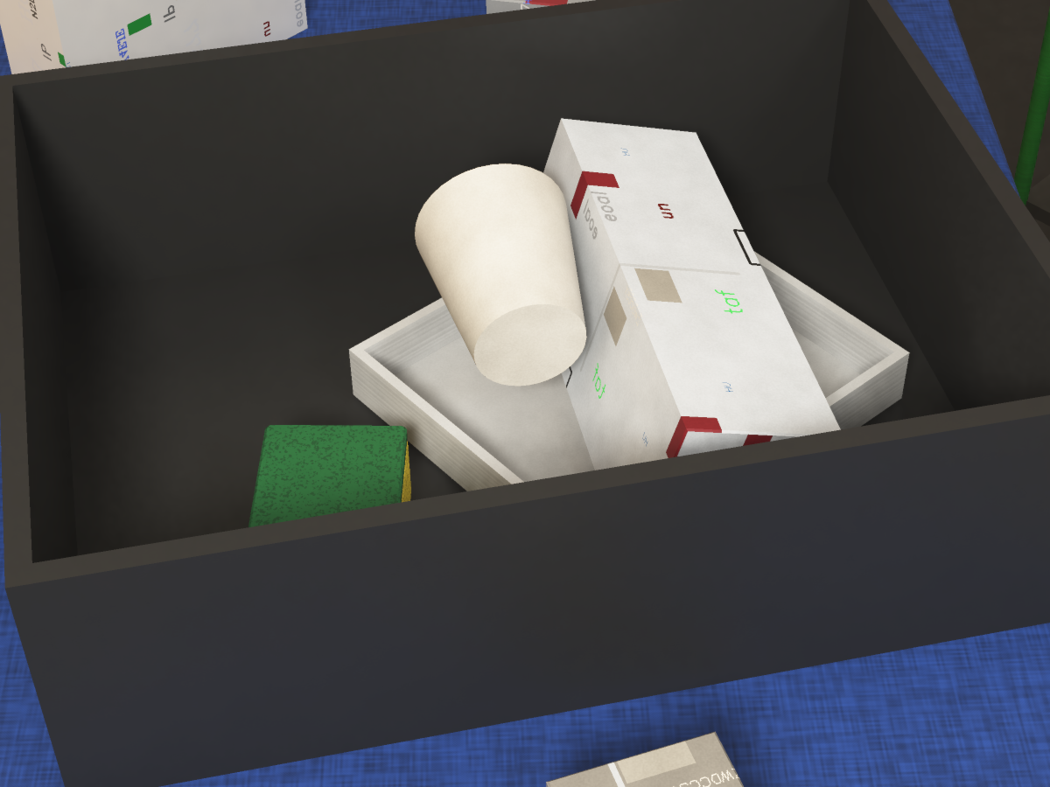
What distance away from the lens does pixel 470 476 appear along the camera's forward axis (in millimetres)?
794

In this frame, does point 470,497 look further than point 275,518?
No

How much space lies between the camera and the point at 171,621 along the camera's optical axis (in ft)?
2.105

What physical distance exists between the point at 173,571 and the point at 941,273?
0.376 m

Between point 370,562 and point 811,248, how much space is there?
0.360 metres

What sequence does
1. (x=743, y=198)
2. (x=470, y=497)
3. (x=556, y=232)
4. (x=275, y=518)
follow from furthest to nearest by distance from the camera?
(x=743, y=198) → (x=556, y=232) → (x=275, y=518) → (x=470, y=497)

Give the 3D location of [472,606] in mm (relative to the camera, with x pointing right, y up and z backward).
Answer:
(-18, -75, -670)

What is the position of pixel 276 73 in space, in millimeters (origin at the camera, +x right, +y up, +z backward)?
(-111, 143, -846)

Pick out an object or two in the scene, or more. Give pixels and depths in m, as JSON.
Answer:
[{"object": "box", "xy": [672, 305], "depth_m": 0.761}]

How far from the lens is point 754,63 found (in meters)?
0.900

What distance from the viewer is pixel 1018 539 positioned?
712mm

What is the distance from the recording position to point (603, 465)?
2.556ft

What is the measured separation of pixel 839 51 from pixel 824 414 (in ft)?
0.808

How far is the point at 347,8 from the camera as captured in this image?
1087 millimetres

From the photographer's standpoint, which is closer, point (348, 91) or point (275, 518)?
point (275, 518)

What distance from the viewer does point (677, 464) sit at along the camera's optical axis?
651mm

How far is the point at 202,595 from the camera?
2.088 feet

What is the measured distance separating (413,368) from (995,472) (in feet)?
0.924
